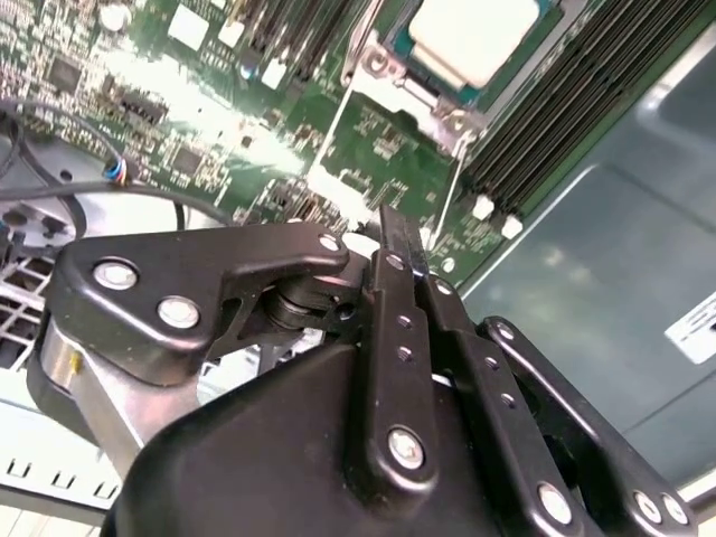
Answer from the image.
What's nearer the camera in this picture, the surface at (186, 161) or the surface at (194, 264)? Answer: The surface at (194, 264), by the look of it.
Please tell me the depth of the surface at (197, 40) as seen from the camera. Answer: The camera is 7.2 inches from the surface at (197, 40).
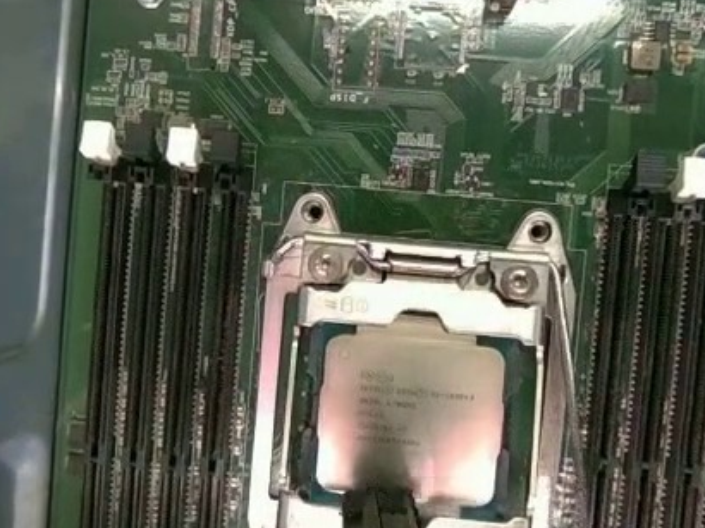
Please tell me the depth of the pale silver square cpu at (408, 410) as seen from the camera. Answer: The camera is 6.4 inches from the pale silver square cpu at (408, 410).
